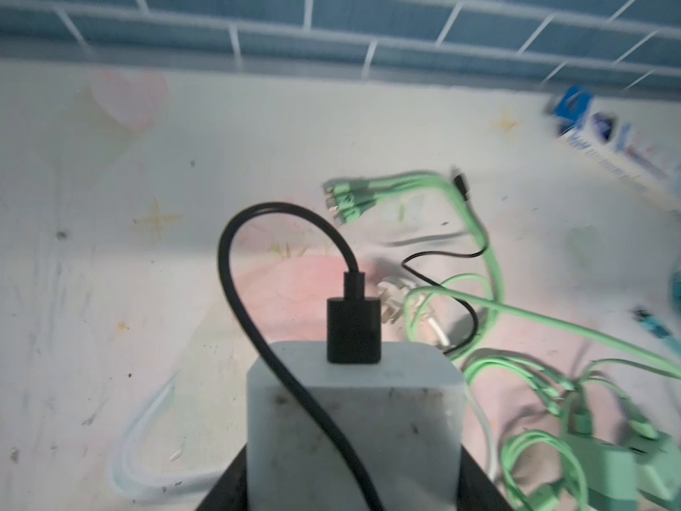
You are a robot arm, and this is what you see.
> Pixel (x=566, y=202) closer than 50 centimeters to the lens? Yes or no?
Yes
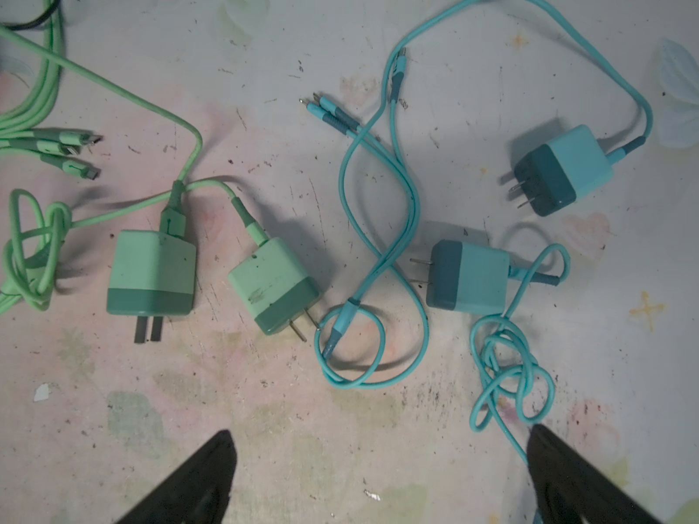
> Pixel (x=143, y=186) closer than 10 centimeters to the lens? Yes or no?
No
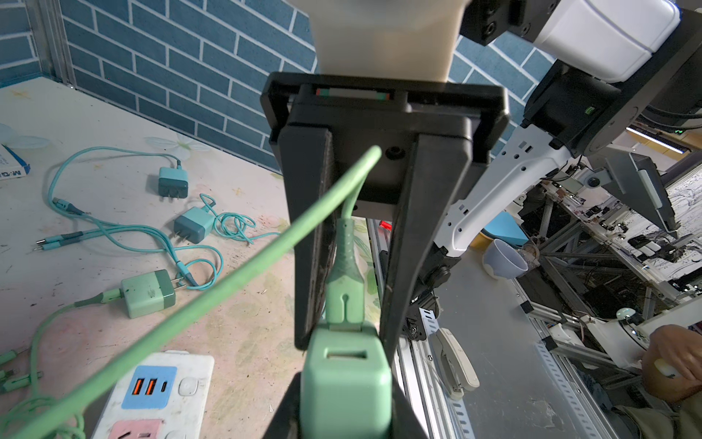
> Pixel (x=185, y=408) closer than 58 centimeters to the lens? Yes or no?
Yes
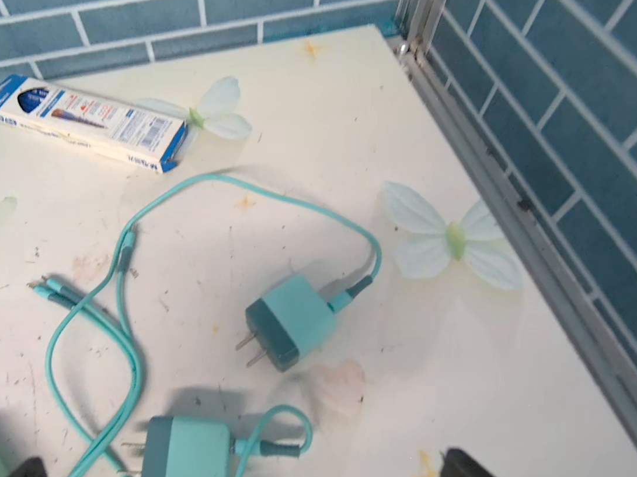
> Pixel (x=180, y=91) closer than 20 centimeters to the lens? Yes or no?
No
